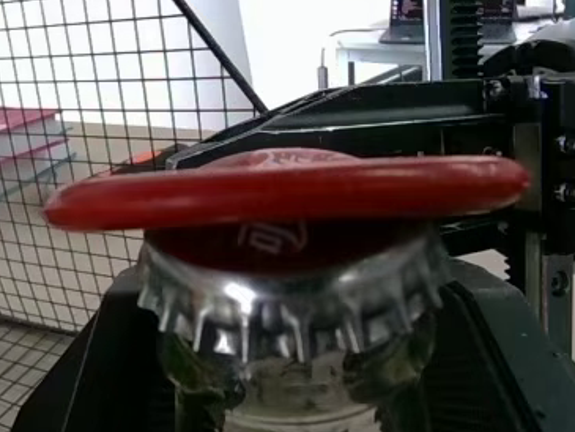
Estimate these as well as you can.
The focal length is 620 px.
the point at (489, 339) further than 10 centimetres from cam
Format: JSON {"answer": false}
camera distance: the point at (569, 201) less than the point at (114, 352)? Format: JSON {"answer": false}
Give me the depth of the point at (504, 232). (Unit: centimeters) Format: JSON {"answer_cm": 13.7}
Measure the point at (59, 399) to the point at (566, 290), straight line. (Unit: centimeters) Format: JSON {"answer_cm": 11.0}
